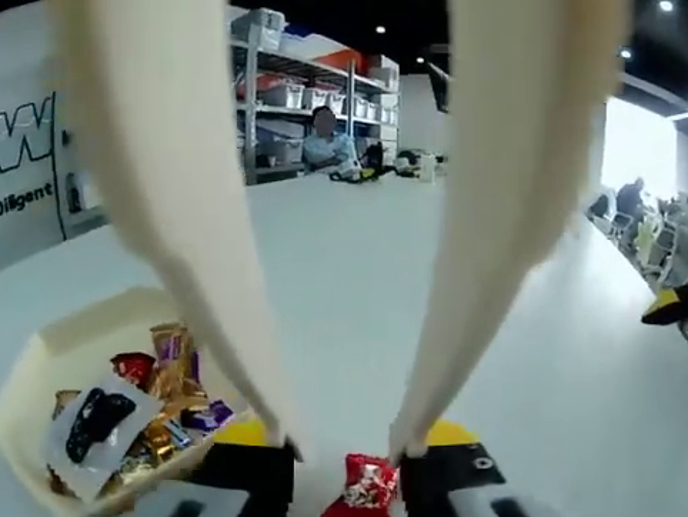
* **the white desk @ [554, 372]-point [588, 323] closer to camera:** The white desk @ [554, 372]
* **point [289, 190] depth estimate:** 0.91 metres
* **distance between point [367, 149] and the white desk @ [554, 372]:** 1.47 metres
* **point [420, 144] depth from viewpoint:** 4.24 metres
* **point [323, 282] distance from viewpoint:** 0.32 metres
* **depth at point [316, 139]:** 2.18 metres
